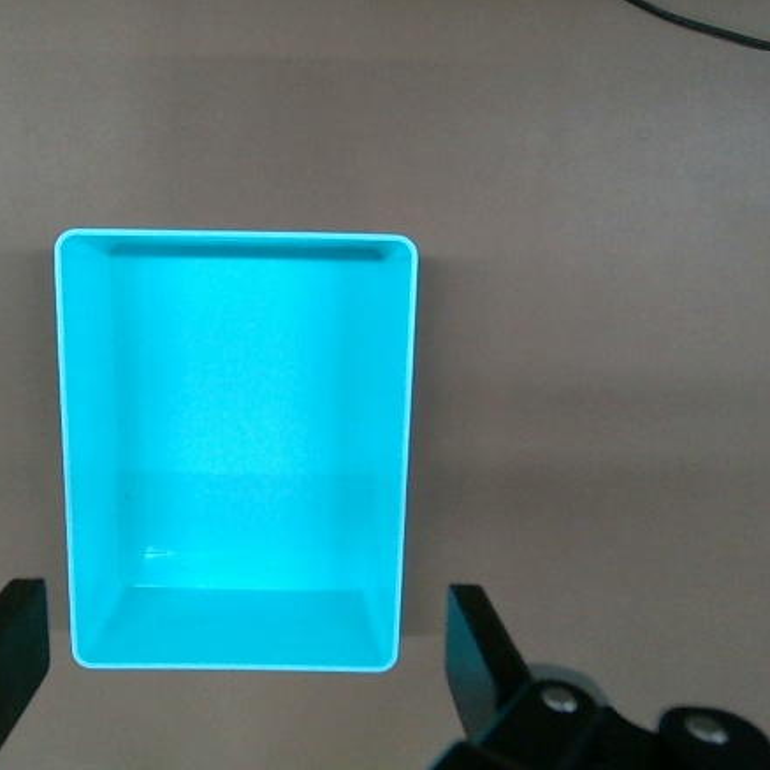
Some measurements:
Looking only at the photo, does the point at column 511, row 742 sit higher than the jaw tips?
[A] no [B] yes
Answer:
[A] no
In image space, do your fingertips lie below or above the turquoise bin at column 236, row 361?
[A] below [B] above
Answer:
[A] below
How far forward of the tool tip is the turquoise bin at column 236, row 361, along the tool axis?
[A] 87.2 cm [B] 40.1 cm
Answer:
[B] 40.1 cm
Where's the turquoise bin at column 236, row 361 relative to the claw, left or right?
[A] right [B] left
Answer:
[B] left
